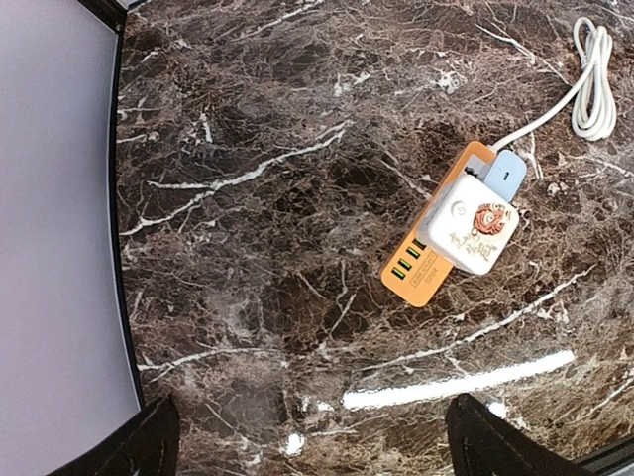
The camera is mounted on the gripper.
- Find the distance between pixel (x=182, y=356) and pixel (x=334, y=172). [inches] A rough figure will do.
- About 10 inches apart.
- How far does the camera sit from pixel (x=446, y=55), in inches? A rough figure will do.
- Around 12 inches.
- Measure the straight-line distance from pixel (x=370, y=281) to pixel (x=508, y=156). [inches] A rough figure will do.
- Best guess: 7 inches.
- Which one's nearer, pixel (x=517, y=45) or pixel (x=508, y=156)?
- Pixel (x=508, y=156), I think.
